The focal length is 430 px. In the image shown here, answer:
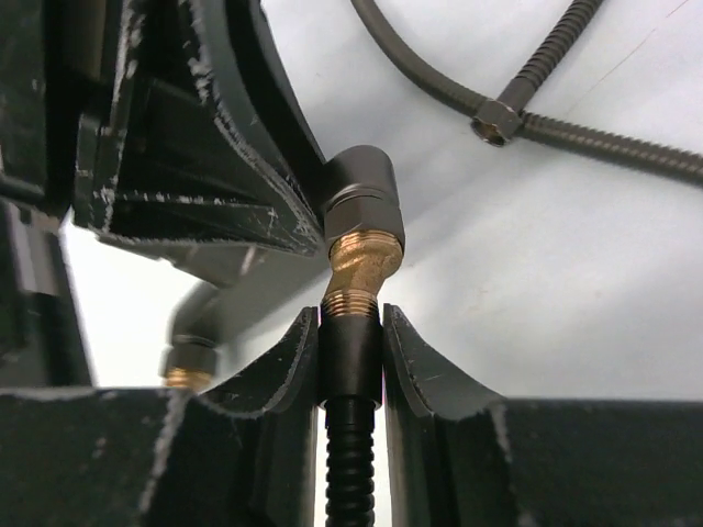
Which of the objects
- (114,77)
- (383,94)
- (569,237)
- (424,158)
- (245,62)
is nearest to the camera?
(114,77)

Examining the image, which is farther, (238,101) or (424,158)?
(424,158)

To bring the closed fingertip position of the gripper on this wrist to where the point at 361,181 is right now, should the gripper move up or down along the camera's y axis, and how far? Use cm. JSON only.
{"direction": "up", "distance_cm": 4.8}

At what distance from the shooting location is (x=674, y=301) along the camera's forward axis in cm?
19.3

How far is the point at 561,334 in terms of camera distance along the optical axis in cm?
20.6

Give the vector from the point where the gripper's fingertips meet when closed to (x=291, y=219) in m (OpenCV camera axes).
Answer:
(-0.023, -0.034, 0.008)

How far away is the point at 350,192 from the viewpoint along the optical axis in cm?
15.7

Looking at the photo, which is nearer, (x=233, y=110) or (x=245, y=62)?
(x=233, y=110)

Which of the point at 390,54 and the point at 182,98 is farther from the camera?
the point at 390,54

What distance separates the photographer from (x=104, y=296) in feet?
1.05

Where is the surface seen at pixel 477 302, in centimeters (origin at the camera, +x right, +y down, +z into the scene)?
(6.3, 1.9, 22.5)

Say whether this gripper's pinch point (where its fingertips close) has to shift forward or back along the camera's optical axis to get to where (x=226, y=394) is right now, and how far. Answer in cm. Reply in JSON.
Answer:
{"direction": "back", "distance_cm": 7.4}

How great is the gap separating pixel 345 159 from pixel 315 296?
4.26 inches

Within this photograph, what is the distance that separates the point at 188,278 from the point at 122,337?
0.07m

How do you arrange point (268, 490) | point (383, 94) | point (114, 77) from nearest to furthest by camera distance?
1. point (268, 490)
2. point (114, 77)
3. point (383, 94)

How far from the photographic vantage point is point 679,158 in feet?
0.65

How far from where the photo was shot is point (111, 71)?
101 millimetres

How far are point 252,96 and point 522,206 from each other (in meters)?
0.15

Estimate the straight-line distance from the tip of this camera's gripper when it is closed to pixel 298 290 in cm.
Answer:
10.2

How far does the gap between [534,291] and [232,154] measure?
0.526 feet

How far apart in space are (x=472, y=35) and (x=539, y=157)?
95 mm

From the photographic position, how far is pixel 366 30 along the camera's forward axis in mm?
297

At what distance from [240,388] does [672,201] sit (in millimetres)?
219

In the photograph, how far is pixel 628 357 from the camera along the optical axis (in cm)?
19.4

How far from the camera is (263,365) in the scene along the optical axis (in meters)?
0.09

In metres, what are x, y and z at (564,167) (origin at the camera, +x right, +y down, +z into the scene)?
(0.110, -0.052, 0.226)

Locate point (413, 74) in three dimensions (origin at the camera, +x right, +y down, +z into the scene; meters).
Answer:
(0.035, -0.118, 0.262)
